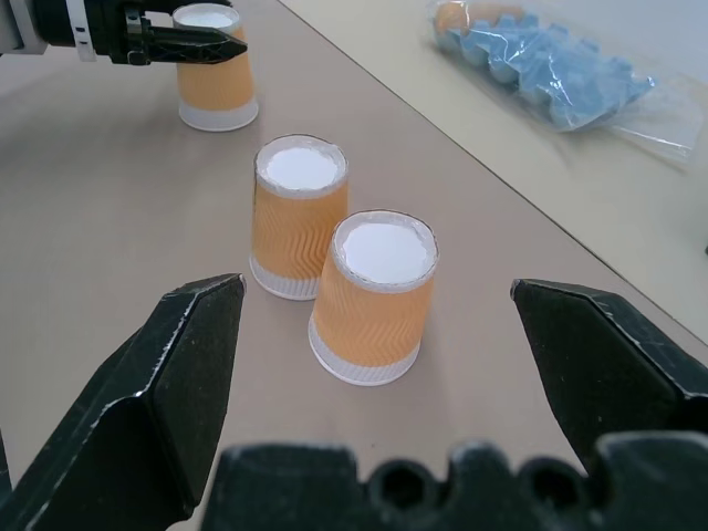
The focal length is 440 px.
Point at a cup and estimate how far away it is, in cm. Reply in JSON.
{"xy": [372, 304], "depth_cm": 21.8}
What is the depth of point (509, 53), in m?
0.48
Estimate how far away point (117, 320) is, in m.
0.27
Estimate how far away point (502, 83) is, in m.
0.53
